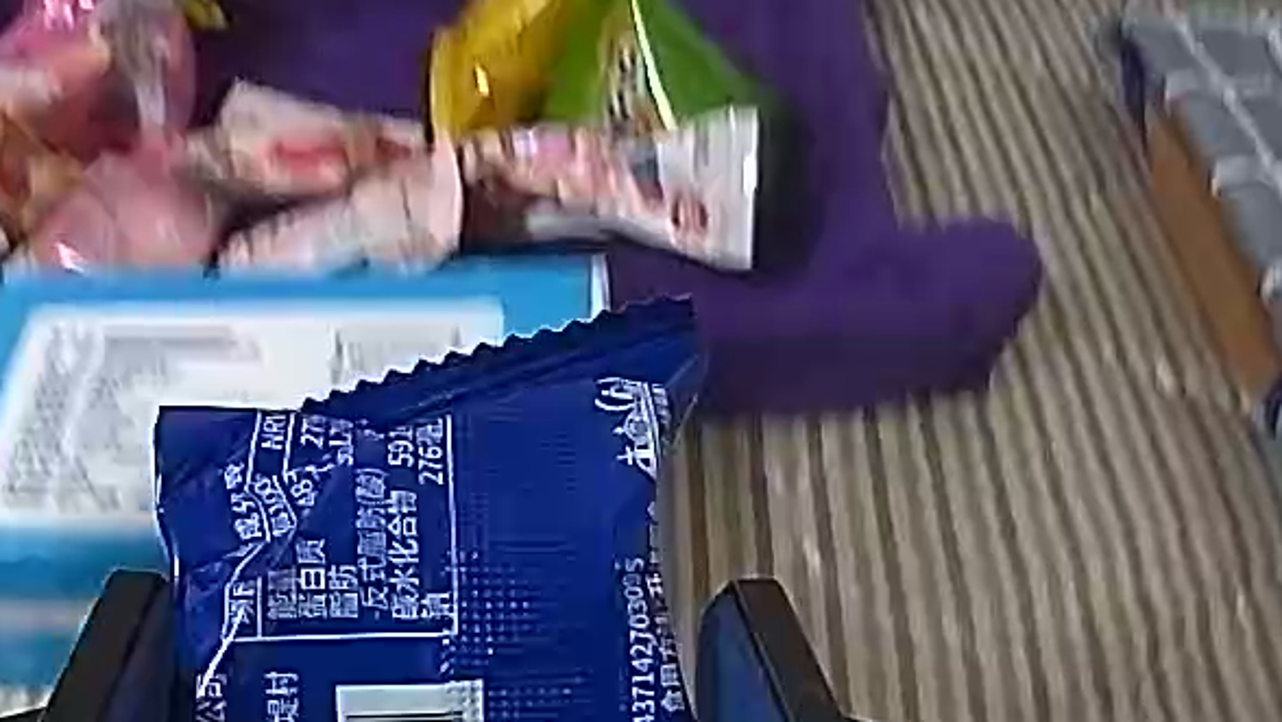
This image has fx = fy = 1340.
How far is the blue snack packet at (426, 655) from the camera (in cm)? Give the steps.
Actual span ≈ 4.2 cm
Edge pixels: (181, 674), (673, 636)
Span in the image = √((673 − 181)² + (674 − 636)²) = 493 px
Distance from the camera = focal length × actual span ÷ span in the image = 1340 × 4.2 ÷ 493 = 11.4 cm
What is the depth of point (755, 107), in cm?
38.4
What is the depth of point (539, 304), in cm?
30.0
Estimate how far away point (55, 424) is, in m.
0.288
